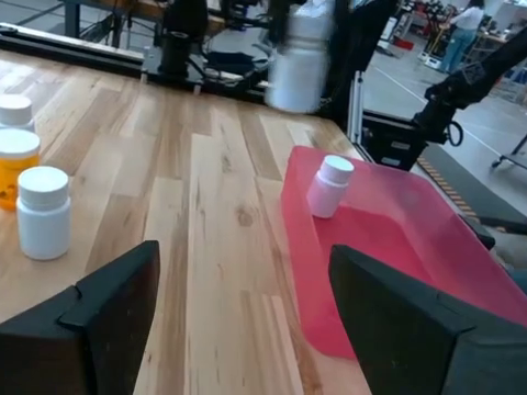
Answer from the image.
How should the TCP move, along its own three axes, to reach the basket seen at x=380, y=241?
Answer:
Move the gripper 19.0 centimeters to the right, 14.3 centimeters down and 29.9 centimeters forward.
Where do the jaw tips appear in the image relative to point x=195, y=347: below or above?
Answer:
The jaw tips appear above point x=195, y=347 in the image.
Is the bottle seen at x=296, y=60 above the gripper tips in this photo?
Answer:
Yes.
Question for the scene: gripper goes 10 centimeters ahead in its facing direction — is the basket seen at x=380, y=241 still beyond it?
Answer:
yes
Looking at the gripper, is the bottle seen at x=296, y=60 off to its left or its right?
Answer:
The bottle seen at x=296, y=60? right.
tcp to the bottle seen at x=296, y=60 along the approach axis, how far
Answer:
20.4 centimeters or so.
